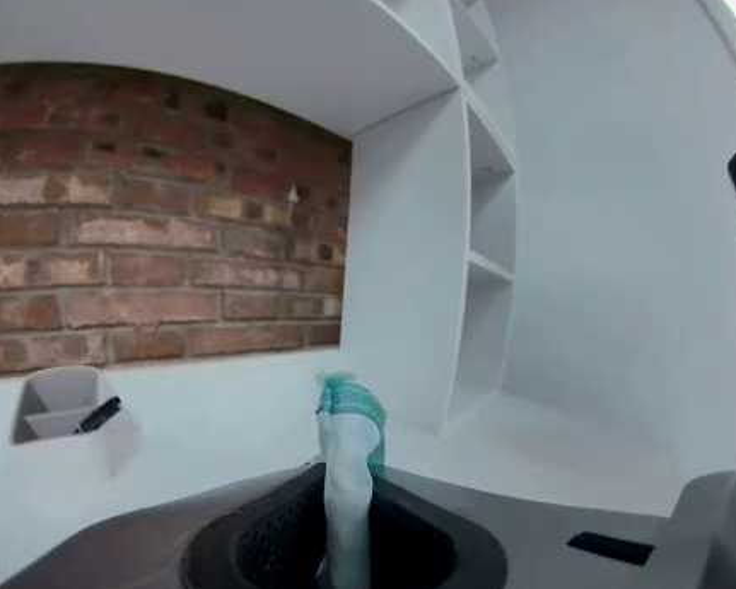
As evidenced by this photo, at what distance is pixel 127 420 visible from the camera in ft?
0.633

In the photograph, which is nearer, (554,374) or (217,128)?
(217,128)

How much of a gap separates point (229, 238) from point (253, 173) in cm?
13.1

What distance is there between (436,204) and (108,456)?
48.3 centimetres

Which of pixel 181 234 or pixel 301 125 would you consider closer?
pixel 181 234

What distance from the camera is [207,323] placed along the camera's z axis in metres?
0.381

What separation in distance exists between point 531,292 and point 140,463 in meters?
0.744

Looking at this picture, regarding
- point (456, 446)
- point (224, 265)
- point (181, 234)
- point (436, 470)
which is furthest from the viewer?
point (224, 265)

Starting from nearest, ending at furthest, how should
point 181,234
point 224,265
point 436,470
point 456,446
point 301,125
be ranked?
point 436,470, point 456,446, point 181,234, point 224,265, point 301,125

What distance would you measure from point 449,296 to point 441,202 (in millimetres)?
131

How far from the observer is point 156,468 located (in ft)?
0.539

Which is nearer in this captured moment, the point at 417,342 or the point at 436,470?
the point at 436,470

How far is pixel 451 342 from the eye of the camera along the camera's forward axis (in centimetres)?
33.8

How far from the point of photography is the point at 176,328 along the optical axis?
34.2cm

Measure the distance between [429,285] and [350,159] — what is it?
16.29 inches

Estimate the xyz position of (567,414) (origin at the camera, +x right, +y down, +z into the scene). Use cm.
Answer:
(41.9, 22.5, 43.6)

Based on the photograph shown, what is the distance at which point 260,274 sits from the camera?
1.488ft

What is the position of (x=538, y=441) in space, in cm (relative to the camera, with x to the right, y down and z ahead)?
(26.5, 20.8, 32.1)

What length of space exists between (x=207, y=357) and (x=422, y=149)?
0.482 metres

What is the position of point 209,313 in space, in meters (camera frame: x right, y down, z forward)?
(-0.263, 0.025, 0.384)

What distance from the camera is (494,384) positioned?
21.17 inches

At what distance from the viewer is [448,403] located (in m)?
0.337

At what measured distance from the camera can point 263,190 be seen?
45.1 cm
